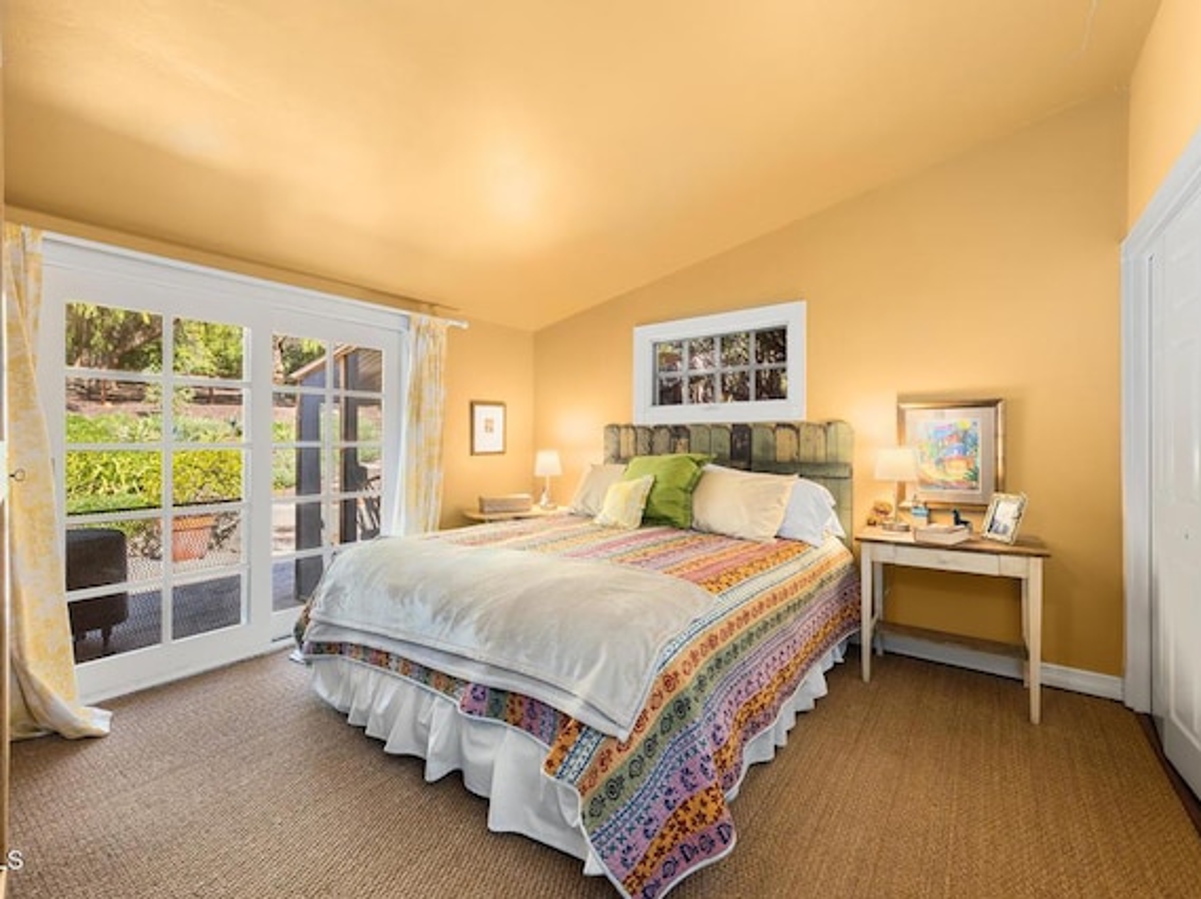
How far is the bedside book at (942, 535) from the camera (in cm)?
274.6
